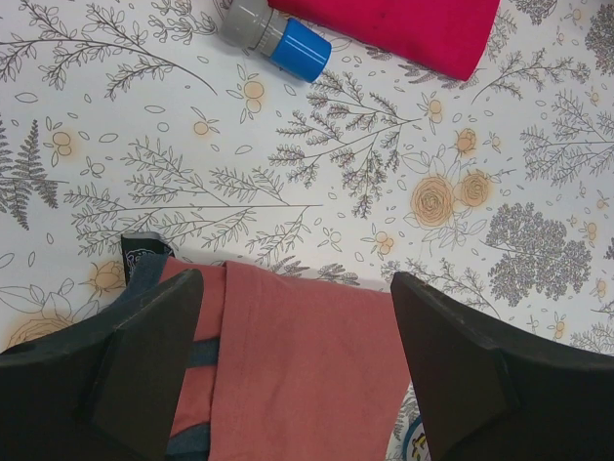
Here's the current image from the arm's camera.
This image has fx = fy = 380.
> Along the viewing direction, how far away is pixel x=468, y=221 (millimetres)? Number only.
311
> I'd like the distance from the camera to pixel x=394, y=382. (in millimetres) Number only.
277
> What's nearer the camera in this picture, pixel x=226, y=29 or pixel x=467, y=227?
pixel x=226, y=29
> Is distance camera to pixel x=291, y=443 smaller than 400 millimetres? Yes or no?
Yes
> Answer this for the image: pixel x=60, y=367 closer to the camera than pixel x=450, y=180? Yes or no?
Yes
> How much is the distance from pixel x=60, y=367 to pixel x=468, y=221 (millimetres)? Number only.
304
